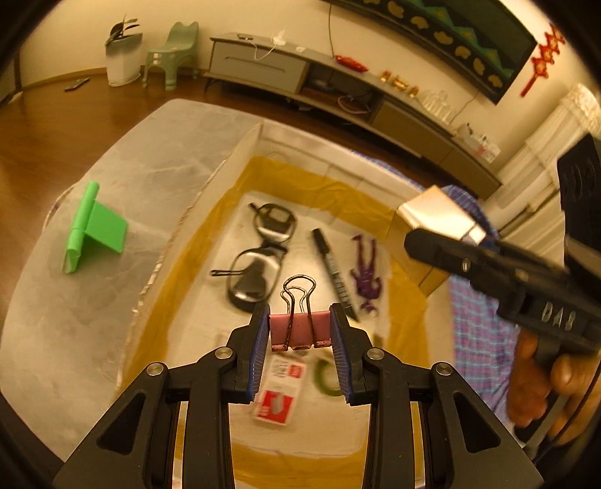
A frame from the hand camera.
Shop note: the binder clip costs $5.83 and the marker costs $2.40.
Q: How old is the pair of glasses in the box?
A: The photo can't show how old the glasses are, so I can't tell.
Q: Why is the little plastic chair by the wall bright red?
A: The little chair by the wall is actually green, not red.
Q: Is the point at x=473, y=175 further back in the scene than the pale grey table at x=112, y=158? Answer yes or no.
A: Yes
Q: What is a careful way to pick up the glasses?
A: Grip them gently by the frame and avoid touching or squeezing the lenses.
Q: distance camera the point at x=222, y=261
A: 257 millimetres
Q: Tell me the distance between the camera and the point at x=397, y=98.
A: 1068 millimetres
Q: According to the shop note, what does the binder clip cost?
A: The binder clip costs $5.83.
